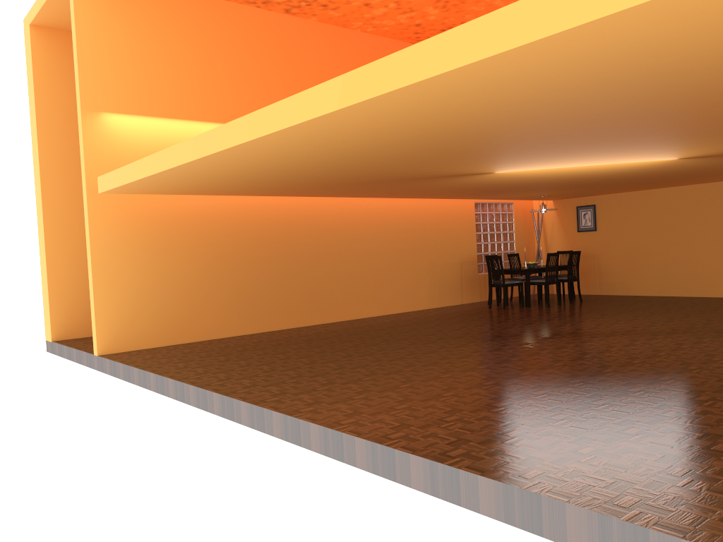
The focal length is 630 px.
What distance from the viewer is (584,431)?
3177 millimetres

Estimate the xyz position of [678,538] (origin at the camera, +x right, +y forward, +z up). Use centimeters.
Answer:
(102, 201, -86)

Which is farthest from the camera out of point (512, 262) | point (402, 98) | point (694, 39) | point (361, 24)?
point (512, 262)

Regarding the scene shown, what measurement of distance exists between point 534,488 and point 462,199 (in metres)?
8.37

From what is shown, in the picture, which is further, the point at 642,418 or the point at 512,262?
the point at 512,262

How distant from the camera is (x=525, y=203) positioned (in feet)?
38.1

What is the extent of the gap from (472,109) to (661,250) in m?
7.80

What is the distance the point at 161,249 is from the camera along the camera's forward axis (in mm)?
7259

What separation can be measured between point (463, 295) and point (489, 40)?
825 cm

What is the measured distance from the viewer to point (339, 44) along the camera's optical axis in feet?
29.3

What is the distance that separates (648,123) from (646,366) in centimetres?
178

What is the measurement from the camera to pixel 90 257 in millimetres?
6768

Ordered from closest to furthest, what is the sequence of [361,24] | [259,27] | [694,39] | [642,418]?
[694,39], [642,418], [259,27], [361,24]

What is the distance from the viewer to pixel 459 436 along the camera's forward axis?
321 cm

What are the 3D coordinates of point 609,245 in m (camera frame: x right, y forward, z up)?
(4.22, 10.64, 0.43)

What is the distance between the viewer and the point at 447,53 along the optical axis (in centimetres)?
264

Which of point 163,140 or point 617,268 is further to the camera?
point 617,268

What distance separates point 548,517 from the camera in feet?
7.85

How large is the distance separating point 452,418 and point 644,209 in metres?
7.94

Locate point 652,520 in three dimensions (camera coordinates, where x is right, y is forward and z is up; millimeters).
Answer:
(994, 2143, -854)

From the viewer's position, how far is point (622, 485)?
2454 millimetres

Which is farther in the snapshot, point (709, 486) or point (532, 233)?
point (532, 233)

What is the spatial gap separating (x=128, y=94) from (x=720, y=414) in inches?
255
